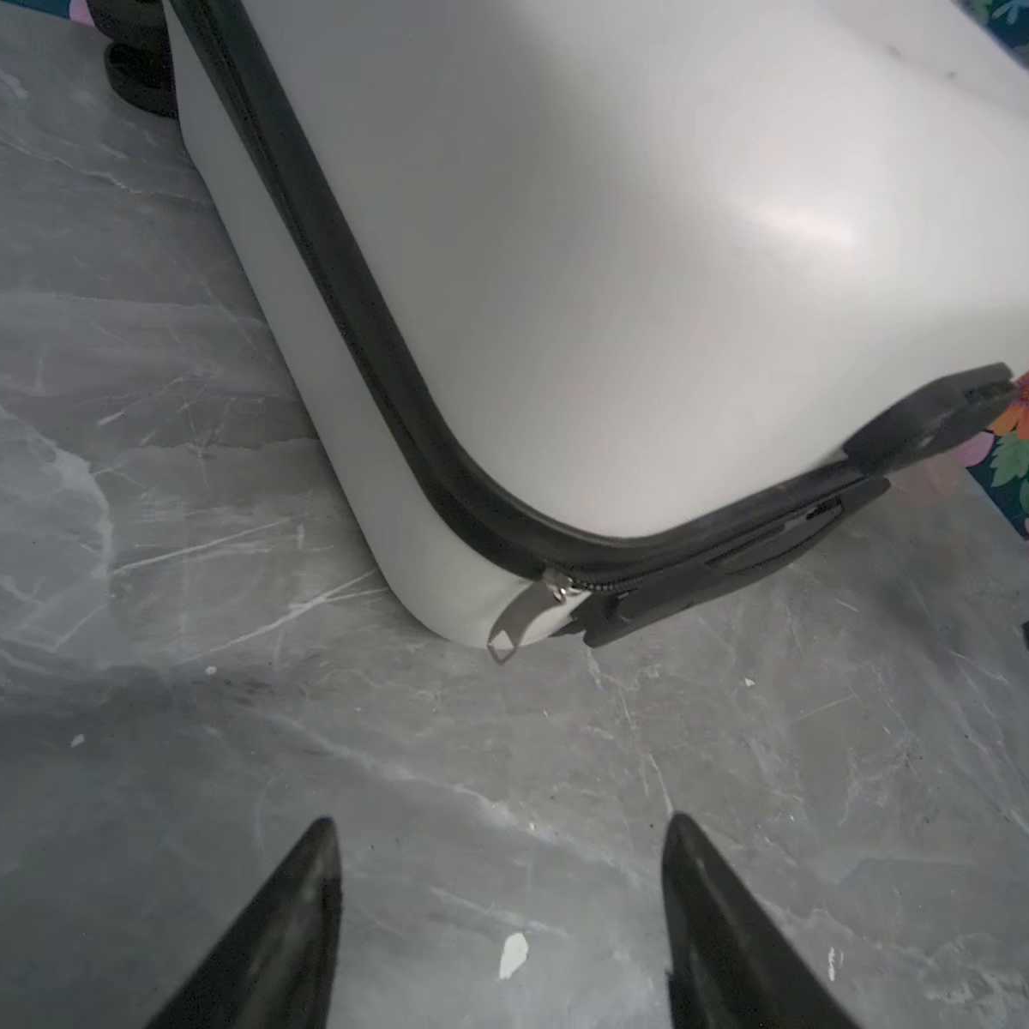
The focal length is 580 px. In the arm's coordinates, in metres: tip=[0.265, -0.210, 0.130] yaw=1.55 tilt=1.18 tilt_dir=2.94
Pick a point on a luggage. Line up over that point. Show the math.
Luggage: pixel (662, 262)
Going straight down, the gripper lands at: (350, 930)
Error right in the picture ≈ 0.000 m
Error up in the picture ≈ 0.068 m
Picture right, in the arm's axes = (cos(yaw), sin(yaw)) = (cos(1.55), sin(1.55)) = (0.021, 1.000)
Picture up, in the arm's axes = (-sin(yaw), cos(yaw)) = (-1.000, 0.021)
Move = error right × picture right + error up × picture up = 0.000 × (0.021, 1.000) + 0.068 × (-1.000, 0.021) = (-0.068, 0.001) m
Target = tip + move = (0.265, -0.210) + (-0.068, 0.001) = (0.197, -0.209) m
Distance to move = √((-0.068)² + 0.001²) = 0.068 m
Lined up before moving (within 0.02 m)? 0.068 ≥ 0.02, so no
